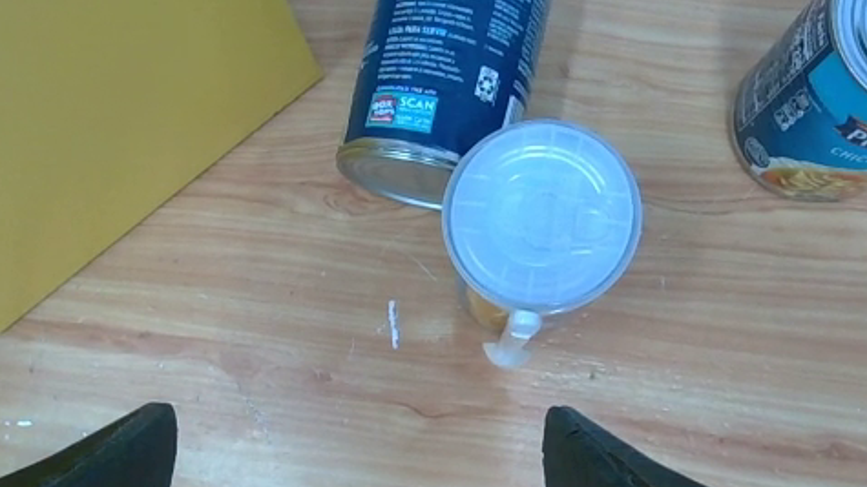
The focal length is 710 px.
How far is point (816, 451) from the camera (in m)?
0.352
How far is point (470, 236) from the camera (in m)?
0.241
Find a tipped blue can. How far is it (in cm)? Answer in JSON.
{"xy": [448, 53], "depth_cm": 30.7}
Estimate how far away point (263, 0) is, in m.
0.308
